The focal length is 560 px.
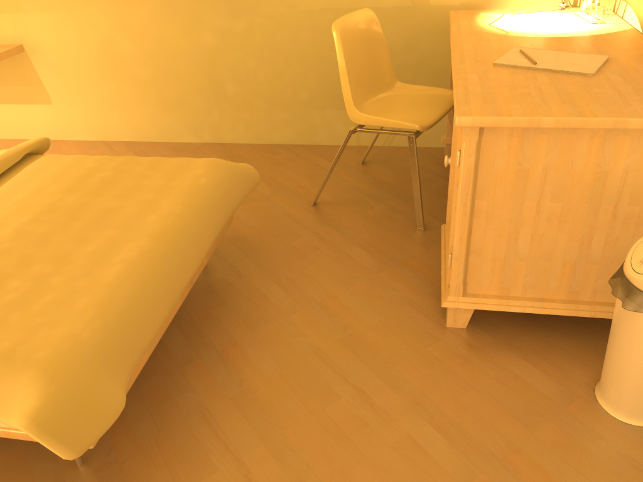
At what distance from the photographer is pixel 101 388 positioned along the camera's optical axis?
1.19 m

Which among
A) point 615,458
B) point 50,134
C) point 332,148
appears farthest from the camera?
point 50,134

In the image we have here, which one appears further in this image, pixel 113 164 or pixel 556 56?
pixel 113 164

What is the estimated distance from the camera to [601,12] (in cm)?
215

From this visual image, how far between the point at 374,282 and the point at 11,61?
260 centimetres

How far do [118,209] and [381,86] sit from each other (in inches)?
52.8

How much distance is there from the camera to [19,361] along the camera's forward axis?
1166mm

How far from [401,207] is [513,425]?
47.8 inches

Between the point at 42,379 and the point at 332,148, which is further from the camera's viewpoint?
the point at 332,148

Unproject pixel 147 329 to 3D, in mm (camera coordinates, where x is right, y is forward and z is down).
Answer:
(-436, 1398, 221)

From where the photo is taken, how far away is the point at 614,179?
1469 mm

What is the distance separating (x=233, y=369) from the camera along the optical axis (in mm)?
1702

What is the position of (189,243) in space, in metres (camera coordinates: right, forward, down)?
(-0.39, 1.63, 0.01)

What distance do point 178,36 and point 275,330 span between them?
1.88 metres

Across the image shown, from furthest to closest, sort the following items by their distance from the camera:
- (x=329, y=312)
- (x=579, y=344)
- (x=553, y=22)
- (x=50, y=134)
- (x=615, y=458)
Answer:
1. (x=50, y=134)
2. (x=553, y=22)
3. (x=329, y=312)
4. (x=579, y=344)
5. (x=615, y=458)

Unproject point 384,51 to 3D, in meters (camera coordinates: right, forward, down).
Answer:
(0.28, 2.48, -0.84)

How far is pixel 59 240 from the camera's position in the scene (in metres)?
1.58

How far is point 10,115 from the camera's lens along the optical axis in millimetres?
3414

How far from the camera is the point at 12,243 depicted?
1580mm

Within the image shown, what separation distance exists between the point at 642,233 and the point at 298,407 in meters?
1.07

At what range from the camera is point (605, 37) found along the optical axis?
1988 mm

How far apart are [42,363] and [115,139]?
247 centimetres

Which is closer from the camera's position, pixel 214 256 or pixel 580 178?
pixel 580 178
